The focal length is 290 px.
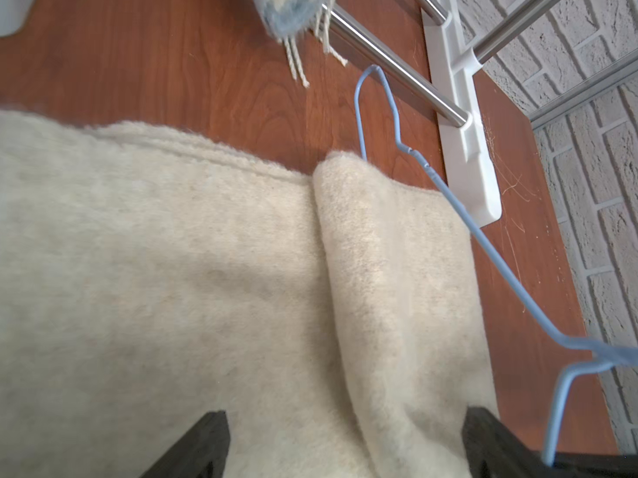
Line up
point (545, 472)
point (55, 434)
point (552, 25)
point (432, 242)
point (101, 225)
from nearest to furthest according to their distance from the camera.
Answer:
point (545, 472), point (55, 434), point (101, 225), point (432, 242), point (552, 25)

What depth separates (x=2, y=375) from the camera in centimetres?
10.6

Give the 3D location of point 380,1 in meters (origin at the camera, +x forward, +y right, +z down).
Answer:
(0.364, 0.077, -0.269)

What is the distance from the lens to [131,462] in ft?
0.37

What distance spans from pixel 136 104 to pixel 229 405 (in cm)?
15.1

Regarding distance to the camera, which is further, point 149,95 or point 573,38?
point 573,38

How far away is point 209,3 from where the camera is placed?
21.6 centimetres

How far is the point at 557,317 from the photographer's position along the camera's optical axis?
407 mm

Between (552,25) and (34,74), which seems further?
(552,25)

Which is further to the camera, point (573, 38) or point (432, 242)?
point (573, 38)

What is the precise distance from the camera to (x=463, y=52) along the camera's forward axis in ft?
1.19

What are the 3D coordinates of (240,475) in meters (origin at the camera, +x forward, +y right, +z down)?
(0.131, -0.035, 0.100)

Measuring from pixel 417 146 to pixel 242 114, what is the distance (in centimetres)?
19.4

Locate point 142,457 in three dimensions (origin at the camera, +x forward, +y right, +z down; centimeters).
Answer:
(11.5, -6.6, 7.8)

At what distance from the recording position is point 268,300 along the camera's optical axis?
0.16 meters

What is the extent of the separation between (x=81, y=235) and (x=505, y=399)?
1.155 feet

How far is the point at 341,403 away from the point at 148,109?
0.18m

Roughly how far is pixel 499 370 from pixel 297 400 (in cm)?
24.0

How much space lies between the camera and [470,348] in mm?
211

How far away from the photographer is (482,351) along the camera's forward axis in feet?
0.71

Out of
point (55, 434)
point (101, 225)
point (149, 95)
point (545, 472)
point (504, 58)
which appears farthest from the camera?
point (504, 58)

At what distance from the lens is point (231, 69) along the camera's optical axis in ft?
0.69

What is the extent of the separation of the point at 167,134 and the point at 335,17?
16.2cm
